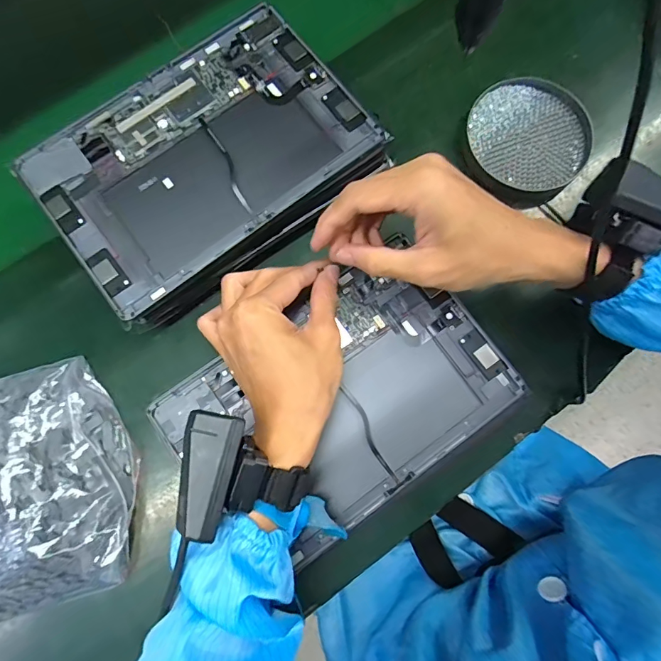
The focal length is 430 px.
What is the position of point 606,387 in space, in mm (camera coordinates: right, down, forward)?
(744, 154, 1169)

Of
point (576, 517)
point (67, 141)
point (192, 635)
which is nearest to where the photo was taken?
point (192, 635)

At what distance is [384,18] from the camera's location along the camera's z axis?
17.63 inches

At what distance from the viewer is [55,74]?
621 mm

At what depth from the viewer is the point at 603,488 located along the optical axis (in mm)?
359

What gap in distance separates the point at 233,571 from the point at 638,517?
0.275 meters

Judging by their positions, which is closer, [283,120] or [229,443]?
[229,443]

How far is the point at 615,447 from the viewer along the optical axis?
1104mm

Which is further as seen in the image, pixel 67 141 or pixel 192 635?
pixel 67 141

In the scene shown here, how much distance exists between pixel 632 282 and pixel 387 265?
0.532 feet

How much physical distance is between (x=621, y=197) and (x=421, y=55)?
0.925 ft

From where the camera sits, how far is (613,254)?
0.276 metres

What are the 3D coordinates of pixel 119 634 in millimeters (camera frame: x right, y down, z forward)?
(-162, 233, 333)

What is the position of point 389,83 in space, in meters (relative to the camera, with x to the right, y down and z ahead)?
(0.060, -0.250, 0.439)

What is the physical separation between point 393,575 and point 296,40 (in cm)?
54.3

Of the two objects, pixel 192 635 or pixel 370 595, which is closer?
pixel 192 635

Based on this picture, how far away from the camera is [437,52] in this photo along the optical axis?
0.439 meters

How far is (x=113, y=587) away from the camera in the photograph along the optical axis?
0.337 metres

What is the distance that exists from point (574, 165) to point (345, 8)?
11.25 inches

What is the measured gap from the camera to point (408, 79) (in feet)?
1.437

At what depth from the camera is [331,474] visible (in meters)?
0.341

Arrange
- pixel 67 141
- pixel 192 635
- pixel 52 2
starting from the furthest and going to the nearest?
1. pixel 52 2
2. pixel 67 141
3. pixel 192 635

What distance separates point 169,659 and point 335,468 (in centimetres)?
15.6
